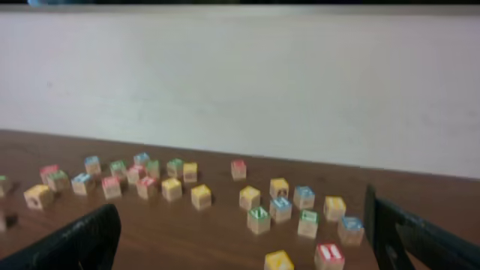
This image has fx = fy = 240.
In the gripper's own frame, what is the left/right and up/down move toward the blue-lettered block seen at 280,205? 3.0 inches to the right, 9.0 inches down.
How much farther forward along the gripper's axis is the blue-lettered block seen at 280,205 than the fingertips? 10.8 inches forward.
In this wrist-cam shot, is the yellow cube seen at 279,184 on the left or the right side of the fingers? right
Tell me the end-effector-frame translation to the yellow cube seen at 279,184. 3.3 inches to the right, 9.1 inches down, 13.5 inches forward.
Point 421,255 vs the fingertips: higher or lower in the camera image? Lower.
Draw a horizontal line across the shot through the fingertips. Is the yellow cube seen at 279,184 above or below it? Above.
